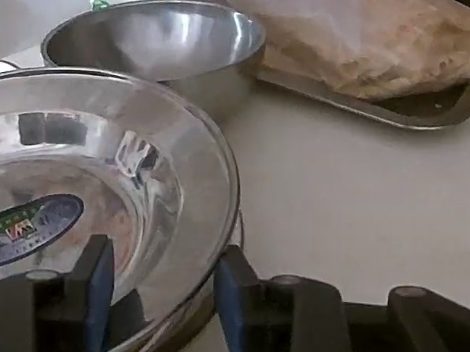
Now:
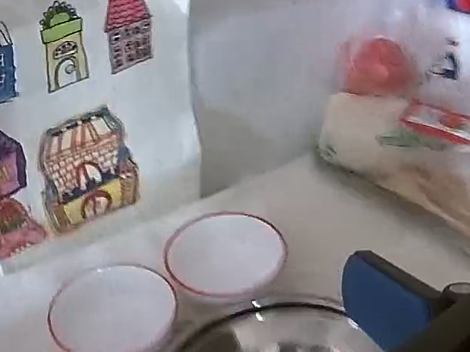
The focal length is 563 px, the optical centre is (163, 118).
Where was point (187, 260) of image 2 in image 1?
out of view
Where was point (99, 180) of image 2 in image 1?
out of view
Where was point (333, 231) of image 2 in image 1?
hidden
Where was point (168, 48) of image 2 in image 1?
out of view
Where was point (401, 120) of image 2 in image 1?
out of view
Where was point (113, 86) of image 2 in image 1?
out of view
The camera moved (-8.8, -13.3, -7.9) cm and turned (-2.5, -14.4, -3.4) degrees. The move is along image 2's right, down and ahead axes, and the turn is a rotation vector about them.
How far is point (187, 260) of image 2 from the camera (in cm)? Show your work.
Same point in image 1: out of view, so can't triangulate
Depth by eye ≈ 41.7 cm
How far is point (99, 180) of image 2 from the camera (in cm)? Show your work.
Same point in image 1: out of view, so can't triangulate
Depth by eye ≈ 46.5 cm
